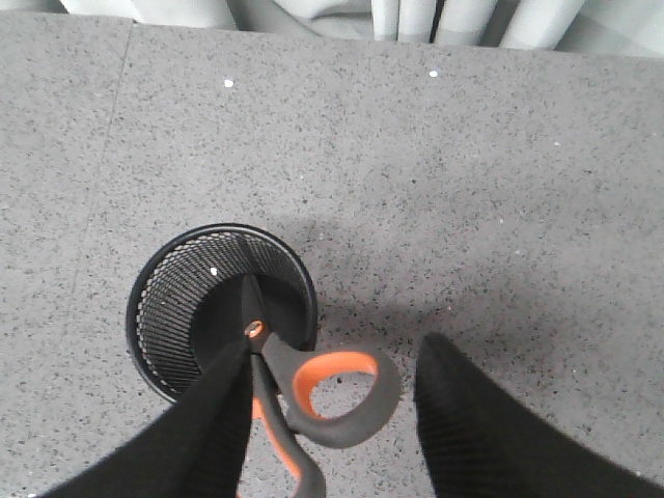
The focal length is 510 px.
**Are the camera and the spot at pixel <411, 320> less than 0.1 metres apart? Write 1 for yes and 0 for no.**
0

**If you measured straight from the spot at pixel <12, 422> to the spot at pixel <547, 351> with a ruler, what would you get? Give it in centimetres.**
33.7

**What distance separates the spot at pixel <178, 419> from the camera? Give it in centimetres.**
8.1

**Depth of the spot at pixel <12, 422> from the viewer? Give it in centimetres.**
31.5

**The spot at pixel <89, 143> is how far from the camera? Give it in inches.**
14.7

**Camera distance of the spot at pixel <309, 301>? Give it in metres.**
0.245

